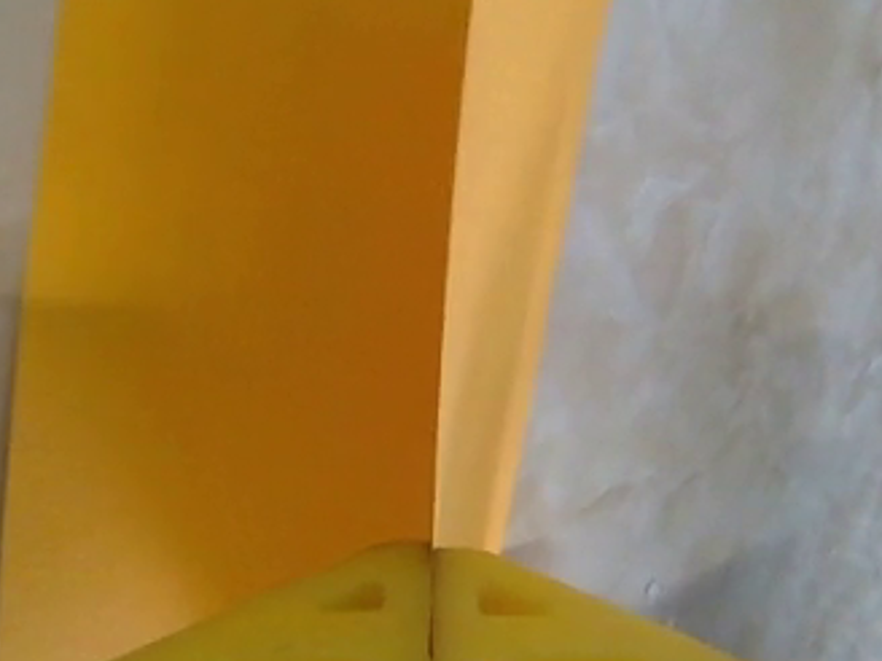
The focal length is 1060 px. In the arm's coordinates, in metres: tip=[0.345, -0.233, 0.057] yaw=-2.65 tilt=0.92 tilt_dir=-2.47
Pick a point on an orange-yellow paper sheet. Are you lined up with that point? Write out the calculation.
Orange-yellow paper sheet: pixel (246, 409)
Going straight down, the gripper lands at: (133, 447)
Offset right in the image ≈ 0.016 m
Offset up in the image ≈ -0.002 m
Image right, in the arm's axes = (cos(yaw), sin(yaw)) = (cos(-2.65), sin(-2.65)) = (-0.882, -0.472)
Image up, in the arm's axes = (-sin(yaw), cos(yaw)) = (0.472, -0.882)
Move = offset right × image right + offset up × image up = 0.016 × (-0.882, -0.472) + (-0.002) × (0.472, -0.882) = (-0.015, -0.006) m
Goal = tip + move = (0.345, -0.233) + (-0.015, -0.006) = (0.330, -0.239) m
Length of the move = √((-0.015)² + (-0.006)²) = 0.016 m
Lined up (within 0.02 m)? 0.016 < 0.02, so yes
